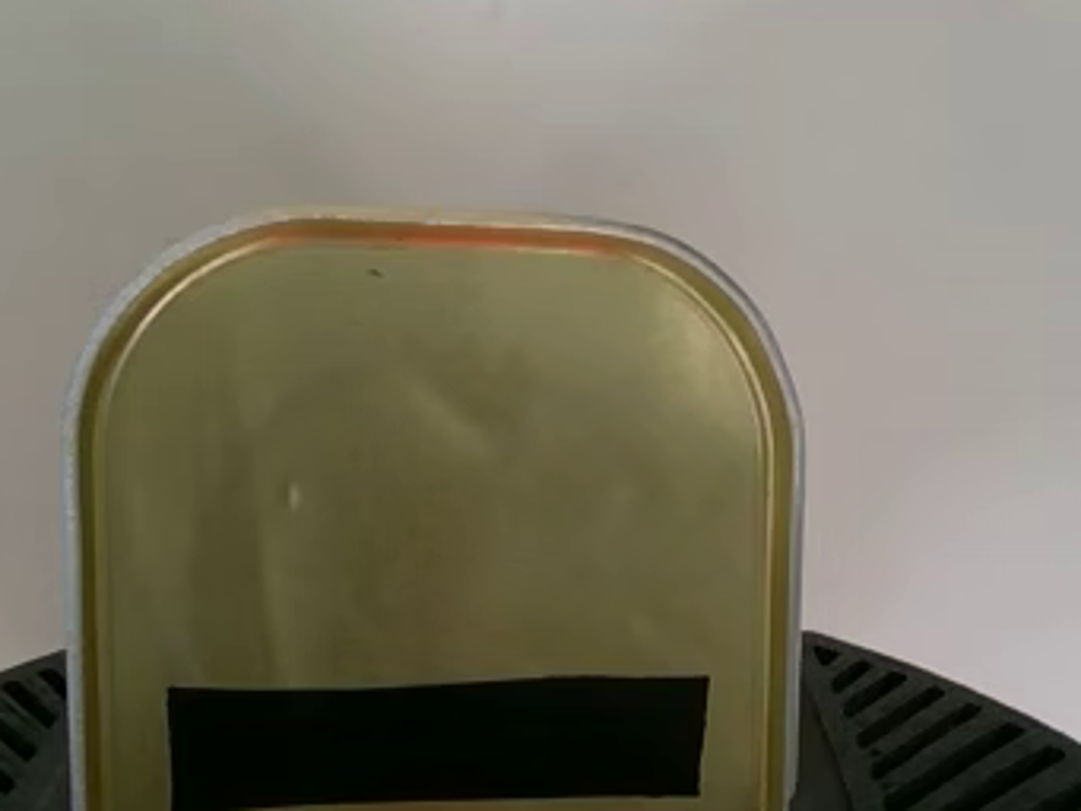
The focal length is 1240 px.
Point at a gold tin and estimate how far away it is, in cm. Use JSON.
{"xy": [432, 521], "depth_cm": 9.8}
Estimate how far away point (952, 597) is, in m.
0.193
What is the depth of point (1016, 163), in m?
0.189
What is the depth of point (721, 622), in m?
0.101
